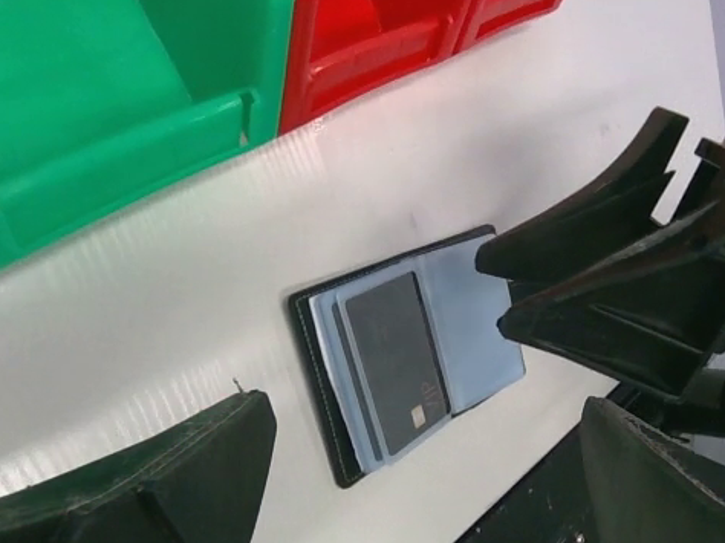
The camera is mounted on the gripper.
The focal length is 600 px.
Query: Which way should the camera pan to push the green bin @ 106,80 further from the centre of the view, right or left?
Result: Right.
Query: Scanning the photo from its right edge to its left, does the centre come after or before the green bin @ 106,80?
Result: Before.
